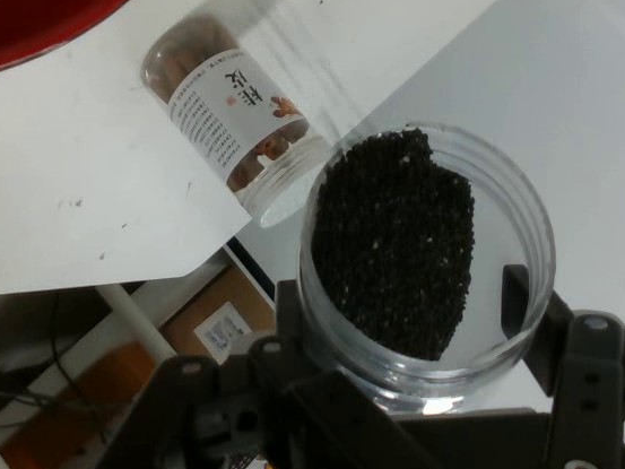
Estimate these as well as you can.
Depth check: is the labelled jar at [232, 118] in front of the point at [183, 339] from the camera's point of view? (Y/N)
Y
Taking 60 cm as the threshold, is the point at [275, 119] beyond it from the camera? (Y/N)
N
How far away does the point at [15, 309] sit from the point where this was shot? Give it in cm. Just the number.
142.5
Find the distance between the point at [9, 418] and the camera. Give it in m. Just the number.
1.352
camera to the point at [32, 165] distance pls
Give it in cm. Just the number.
41.2
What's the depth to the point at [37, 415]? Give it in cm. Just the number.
135.2
